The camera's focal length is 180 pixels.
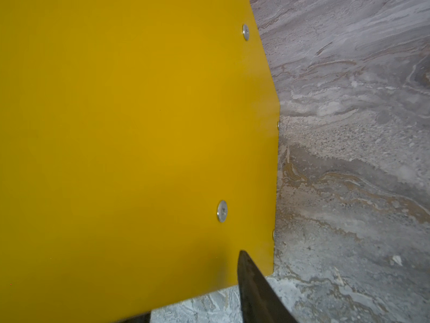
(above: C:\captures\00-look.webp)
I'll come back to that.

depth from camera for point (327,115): 23.3 cm.
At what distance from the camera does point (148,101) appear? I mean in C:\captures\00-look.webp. 6.1 cm.
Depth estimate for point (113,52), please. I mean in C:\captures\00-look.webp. 5.0 cm.
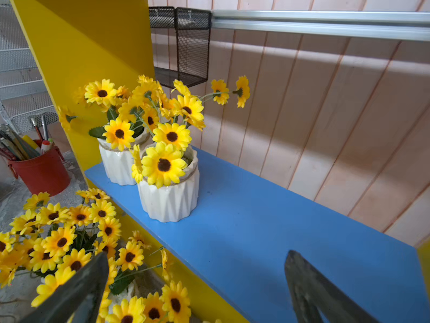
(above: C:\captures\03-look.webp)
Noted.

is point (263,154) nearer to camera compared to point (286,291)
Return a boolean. False
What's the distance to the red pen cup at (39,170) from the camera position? 39.3 cm.
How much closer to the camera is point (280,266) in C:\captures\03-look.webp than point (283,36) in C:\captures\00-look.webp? 7.8 cm.
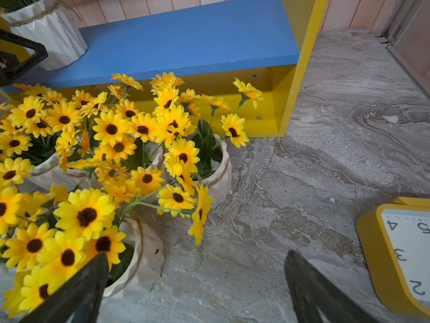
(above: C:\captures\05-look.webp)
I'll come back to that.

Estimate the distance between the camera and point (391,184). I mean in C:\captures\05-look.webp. 28.5 cm.
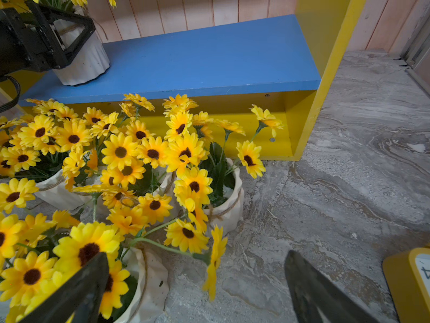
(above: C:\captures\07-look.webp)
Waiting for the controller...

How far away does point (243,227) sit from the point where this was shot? 27.5 cm.
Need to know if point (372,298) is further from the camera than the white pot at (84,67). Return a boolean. False
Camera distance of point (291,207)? 28.7 cm.
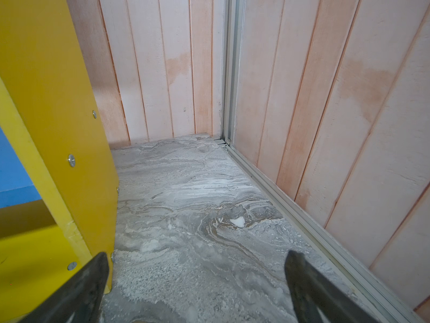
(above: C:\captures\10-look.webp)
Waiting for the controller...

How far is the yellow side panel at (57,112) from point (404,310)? 41.3 cm.
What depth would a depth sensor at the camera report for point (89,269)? 7.5 cm.
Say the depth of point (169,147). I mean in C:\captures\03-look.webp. 14.9 cm.
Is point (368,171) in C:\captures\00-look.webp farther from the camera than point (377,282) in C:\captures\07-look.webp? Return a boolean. False
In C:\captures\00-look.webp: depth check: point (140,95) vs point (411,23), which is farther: Point (411,23).
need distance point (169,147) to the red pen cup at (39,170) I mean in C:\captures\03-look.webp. 45.5 cm.
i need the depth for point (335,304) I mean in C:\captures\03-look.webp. 6.7 cm.
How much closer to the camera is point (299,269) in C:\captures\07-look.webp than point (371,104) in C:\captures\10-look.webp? 15.3 cm.
